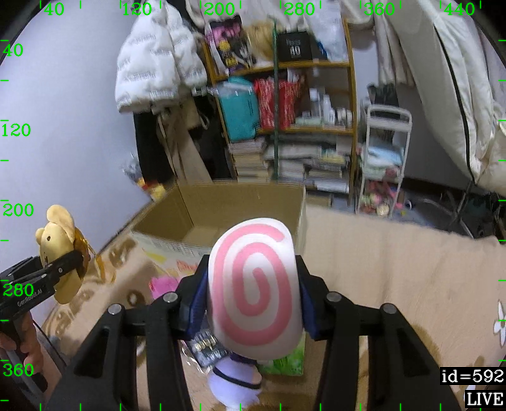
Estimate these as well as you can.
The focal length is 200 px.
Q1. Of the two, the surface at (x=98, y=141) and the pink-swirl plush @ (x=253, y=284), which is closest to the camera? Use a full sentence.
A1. From the camera's viewpoint, the closer of the surface at (x=98, y=141) and the pink-swirl plush @ (x=253, y=284) is the pink-swirl plush @ (x=253, y=284).

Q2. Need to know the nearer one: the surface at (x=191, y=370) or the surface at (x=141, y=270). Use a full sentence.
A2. Looking at the surface at (x=191, y=370) and the surface at (x=141, y=270), the camera sits closer to the surface at (x=191, y=370).

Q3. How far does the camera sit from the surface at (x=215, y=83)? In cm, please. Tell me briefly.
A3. The depth of the surface at (x=215, y=83) is 84.5 cm.

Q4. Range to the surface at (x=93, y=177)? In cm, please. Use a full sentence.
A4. The surface at (x=93, y=177) has a depth from the camera of 88.4 cm.

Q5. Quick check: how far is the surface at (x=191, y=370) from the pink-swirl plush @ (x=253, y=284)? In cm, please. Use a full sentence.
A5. Measured point to point, the surface at (x=191, y=370) and the pink-swirl plush @ (x=253, y=284) are 22.6 cm apart.

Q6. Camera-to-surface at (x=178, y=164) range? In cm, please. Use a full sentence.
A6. From the viewpoint of this photo, the surface at (x=178, y=164) is 109.7 cm away.

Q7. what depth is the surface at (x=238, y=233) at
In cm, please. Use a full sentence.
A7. The surface at (x=238, y=233) appears at a camera distance of 10.8 cm.

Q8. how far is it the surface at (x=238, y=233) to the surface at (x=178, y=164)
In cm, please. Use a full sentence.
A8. The estimated distance from the surface at (x=178, y=164) to the surface at (x=238, y=233) is 111.9 cm.

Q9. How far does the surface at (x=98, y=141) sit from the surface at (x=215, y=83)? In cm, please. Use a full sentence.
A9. The distance from the surface at (x=215, y=83) to the surface at (x=98, y=141) is 78.3 cm.

